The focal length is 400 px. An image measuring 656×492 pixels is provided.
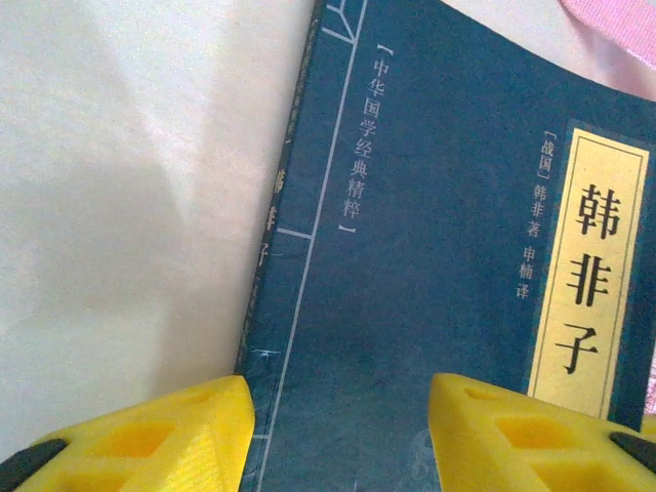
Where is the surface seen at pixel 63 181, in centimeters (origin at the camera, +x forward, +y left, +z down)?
(7.7, 5.1, -1.2)

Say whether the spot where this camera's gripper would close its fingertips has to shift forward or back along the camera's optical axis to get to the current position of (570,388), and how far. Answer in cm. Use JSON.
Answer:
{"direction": "forward", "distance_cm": 3.2}

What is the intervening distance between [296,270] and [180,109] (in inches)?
1.70

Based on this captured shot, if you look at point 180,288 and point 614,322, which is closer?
point 180,288

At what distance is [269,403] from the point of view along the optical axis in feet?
0.306

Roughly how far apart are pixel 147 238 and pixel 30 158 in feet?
0.082

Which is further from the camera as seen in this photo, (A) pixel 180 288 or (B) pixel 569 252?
(B) pixel 569 252

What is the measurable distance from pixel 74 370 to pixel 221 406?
1.24 inches

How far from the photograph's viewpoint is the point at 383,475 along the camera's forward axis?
10.6 centimetres

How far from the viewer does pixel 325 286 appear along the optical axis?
0.097 metres

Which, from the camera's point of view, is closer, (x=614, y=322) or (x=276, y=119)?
(x=276, y=119)

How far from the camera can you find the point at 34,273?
0.076m

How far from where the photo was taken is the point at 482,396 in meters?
0.078

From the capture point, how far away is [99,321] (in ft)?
0.269

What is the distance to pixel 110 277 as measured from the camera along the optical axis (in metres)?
0.082

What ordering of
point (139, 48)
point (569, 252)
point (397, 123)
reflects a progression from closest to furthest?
point (139, 48) → point (397, 123) → point (569, 252)

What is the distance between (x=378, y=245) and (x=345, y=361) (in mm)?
30

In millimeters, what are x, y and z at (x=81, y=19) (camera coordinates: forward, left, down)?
(77, 48, -43)

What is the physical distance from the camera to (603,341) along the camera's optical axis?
0.424 ft

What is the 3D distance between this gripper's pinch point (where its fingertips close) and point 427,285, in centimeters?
3.7

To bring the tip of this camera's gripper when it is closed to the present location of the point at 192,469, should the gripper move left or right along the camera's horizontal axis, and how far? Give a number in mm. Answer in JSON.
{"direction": "left", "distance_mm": 23}

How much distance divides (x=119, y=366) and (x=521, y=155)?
11.7cm

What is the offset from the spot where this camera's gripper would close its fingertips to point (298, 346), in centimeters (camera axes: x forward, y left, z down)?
(0.2, 0.9, -1.0)

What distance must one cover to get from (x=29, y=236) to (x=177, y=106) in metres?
0.039

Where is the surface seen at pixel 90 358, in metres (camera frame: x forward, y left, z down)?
(0.082, 0.049, 0.023)

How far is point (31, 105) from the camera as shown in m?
0.074

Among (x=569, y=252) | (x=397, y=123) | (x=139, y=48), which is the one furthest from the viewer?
(x=569, y=252)
